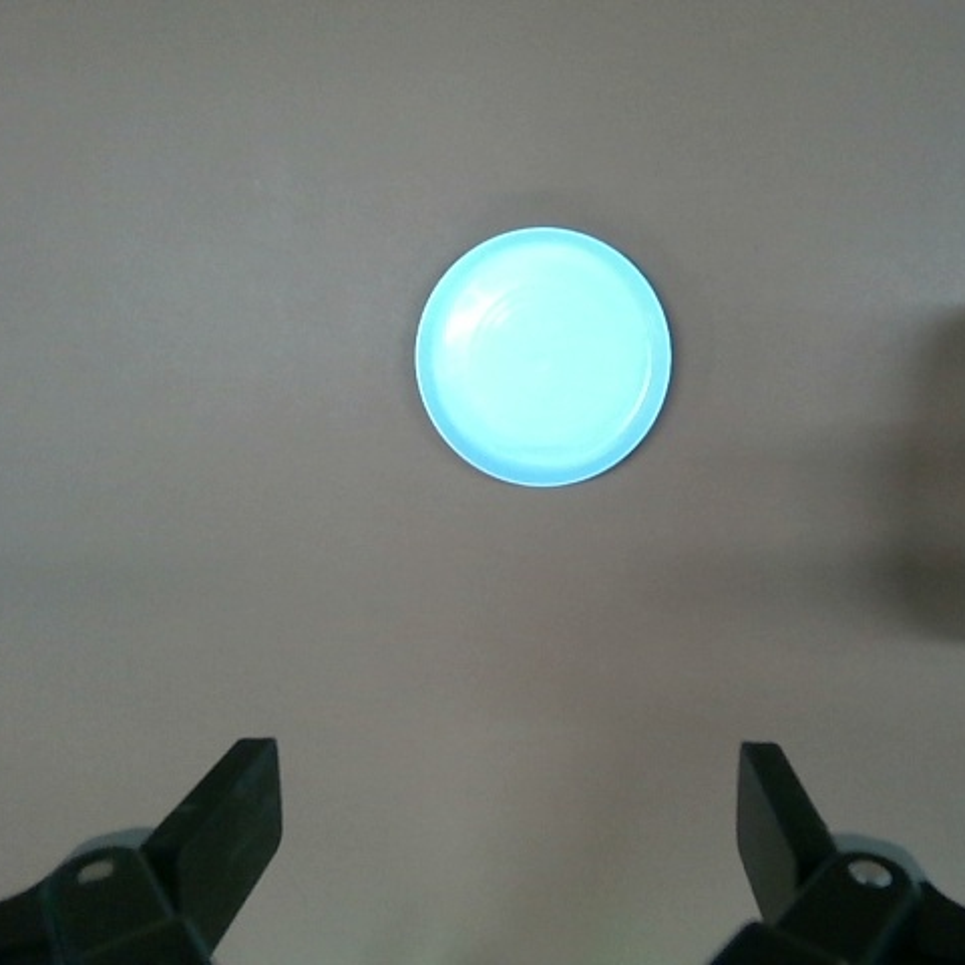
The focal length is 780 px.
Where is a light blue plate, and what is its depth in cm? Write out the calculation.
Pixel: (543, 342)
Endpoints: (543, 228), (543, 485)
Size in the image = 485 - 228 = 257 px
Physical size: about 18.5 cm
Depth = focal length * physical size / size in the image = 780 * 18.5 / 257 = 56.1 cm
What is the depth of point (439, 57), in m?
0.552
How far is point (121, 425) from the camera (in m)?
0.604
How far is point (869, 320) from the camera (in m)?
0.568
